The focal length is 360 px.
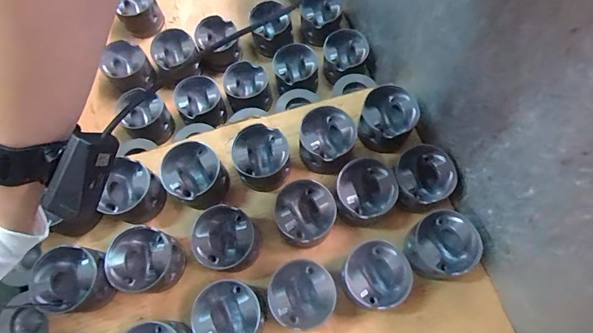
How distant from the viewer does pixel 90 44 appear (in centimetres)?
25.1

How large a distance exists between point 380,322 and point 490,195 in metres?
0.239

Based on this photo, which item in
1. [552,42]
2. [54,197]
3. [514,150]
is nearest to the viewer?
[54,197]

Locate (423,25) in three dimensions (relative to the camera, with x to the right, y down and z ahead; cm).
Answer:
(18.4, -20.4, 51.9)

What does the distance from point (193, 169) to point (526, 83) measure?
0.463 m

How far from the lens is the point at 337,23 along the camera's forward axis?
0.760 meters

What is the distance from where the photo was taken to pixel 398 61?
633 mm

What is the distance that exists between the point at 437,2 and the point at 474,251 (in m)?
0.336

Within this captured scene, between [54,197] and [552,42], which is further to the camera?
[552,42]

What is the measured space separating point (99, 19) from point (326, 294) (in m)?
0.392

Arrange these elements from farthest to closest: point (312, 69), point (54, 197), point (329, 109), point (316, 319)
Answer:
point (312, 69), point (329, 109), point (316, 319), point (54, 197)

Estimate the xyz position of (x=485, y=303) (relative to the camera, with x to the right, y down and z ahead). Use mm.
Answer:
(271, 197, 512)

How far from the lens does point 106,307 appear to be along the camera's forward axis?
53.2cm

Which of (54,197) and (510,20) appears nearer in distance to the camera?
(54,197)

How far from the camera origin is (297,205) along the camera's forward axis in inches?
21.96

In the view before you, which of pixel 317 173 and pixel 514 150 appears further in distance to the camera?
pixel 317 173

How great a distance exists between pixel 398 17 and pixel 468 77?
196 millimetres

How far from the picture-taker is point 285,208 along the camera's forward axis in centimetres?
51.7

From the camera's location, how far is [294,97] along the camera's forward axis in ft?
2.245

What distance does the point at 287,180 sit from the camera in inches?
23.48

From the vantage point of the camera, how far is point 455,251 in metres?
0.517

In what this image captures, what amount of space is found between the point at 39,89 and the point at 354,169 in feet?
1.365

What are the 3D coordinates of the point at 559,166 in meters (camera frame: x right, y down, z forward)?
(0.262, 0.000, 0.354)
